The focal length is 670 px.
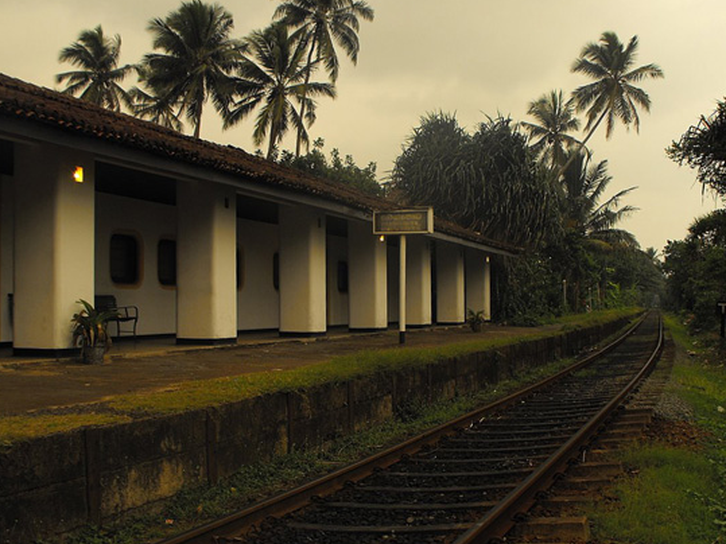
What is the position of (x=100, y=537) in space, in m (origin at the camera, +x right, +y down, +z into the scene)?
(-1.81, 1.83, 4.68)

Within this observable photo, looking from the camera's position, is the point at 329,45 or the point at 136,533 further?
the point at 329,45

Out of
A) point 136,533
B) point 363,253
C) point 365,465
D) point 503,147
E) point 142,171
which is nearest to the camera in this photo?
point 136,533

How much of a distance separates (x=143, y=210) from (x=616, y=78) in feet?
122

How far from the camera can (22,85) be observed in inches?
468

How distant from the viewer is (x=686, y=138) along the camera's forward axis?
1798 cm

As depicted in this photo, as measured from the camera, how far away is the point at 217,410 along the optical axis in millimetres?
6088

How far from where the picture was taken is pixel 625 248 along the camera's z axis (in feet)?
137

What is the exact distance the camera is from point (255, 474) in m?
6.29

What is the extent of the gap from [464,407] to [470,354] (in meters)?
1.80

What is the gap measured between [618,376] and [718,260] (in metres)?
12.4

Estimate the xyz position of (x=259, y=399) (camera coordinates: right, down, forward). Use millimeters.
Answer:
(-1022, 1255, 6667)

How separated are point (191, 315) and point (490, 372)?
6.06 metres

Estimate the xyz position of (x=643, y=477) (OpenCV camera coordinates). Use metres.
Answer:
(2.49, 1.82, 5.96)

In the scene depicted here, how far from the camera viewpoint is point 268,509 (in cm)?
499

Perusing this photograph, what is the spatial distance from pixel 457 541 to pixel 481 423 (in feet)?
16.8

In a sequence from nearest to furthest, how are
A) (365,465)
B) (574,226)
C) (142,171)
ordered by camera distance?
1. (365,465)
2. (142,171)
3. (574,226)

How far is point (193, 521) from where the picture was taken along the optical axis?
5.12 meters

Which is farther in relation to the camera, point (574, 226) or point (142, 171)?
point (574, 226)

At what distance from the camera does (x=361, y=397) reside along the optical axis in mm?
8621

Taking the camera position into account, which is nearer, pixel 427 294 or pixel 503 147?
pixel 427 294

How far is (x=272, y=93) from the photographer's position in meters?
36.3

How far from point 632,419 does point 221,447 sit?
5.60 meters
